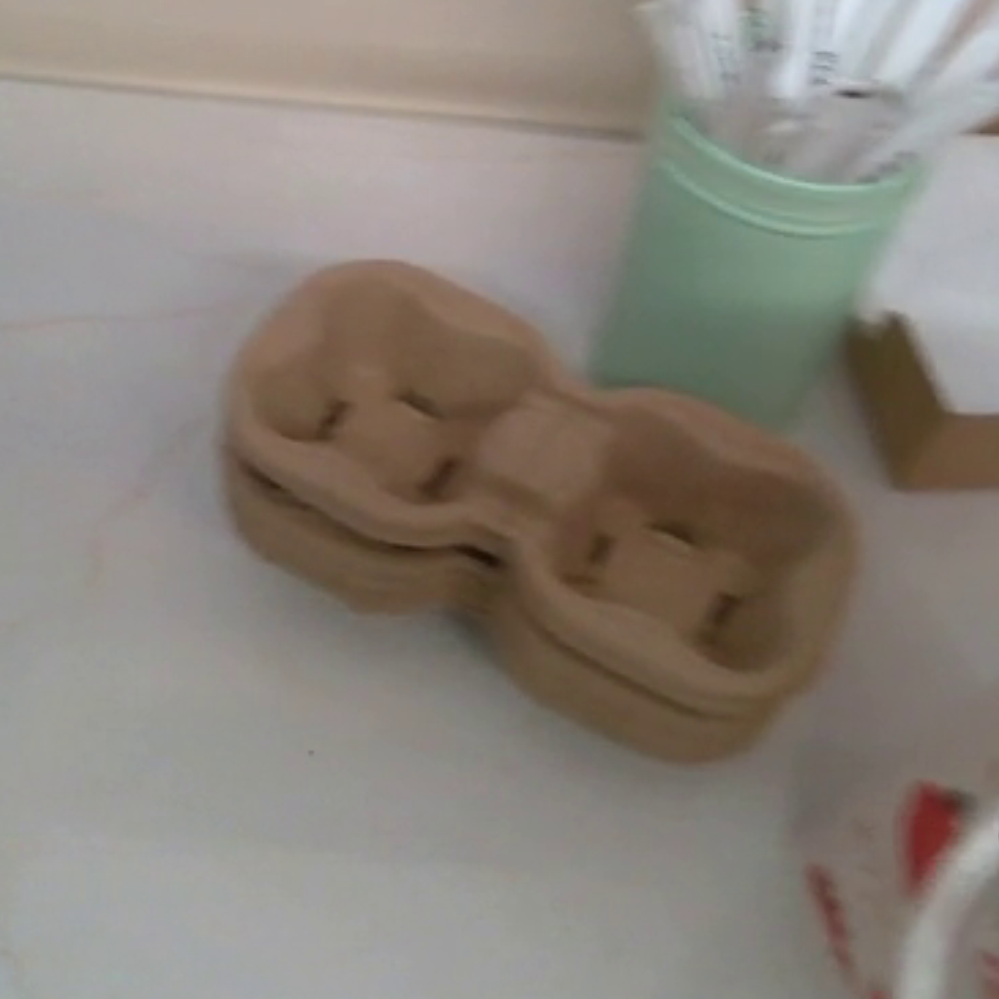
Measured sideways from the fingers, the position of the pulp cup carriers is 0.023m to the right.
Looking down the gripper's axis, the fingertips are behind the pulp cup carriers by 0.225m.
